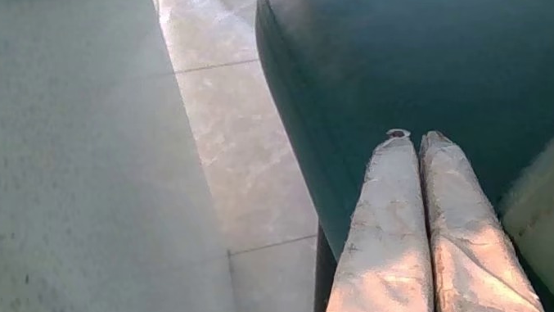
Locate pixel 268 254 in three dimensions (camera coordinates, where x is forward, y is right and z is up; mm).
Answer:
(992, -11, -181)

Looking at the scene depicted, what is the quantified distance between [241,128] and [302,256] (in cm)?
41.4

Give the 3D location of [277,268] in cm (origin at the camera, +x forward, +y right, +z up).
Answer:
(96.7, 0.3, -20.2)

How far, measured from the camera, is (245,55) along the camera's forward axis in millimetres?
1519

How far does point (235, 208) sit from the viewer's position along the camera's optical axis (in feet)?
3.570

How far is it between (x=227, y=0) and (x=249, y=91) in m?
0.522

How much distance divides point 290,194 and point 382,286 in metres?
1.020

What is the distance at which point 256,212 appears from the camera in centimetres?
107.4

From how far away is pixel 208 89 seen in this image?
1412 mm

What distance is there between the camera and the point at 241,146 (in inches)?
48.51

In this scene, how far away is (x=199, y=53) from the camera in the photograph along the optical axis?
5.092ft

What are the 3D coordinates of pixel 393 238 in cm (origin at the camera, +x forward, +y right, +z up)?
(9.5, 2.1, -1.5)

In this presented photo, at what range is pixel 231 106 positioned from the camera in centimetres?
134.9

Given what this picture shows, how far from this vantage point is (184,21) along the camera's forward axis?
169.6 centimetres

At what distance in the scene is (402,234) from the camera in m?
0.096
